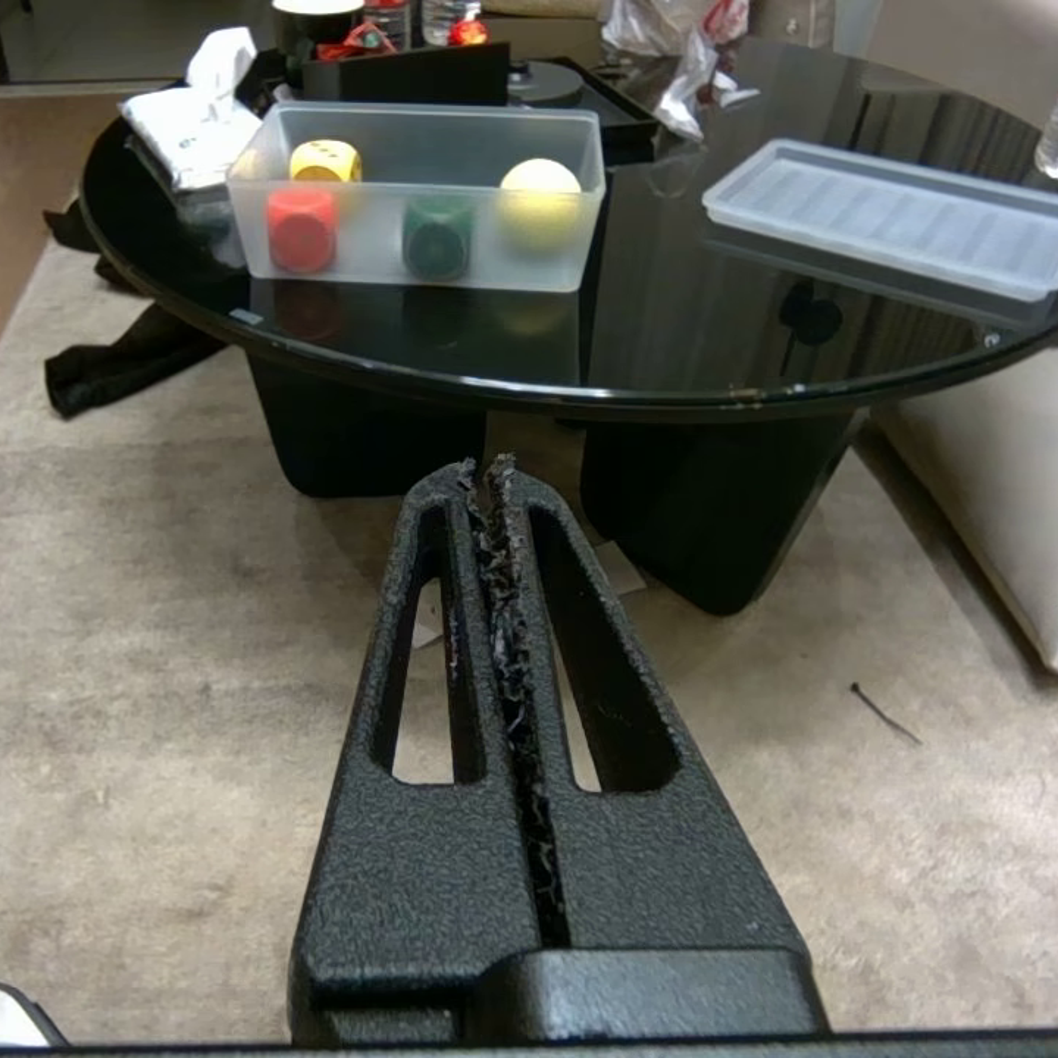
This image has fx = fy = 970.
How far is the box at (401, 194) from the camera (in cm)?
64.8
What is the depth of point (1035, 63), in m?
1.320
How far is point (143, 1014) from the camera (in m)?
0.707
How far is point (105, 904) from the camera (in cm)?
77.2
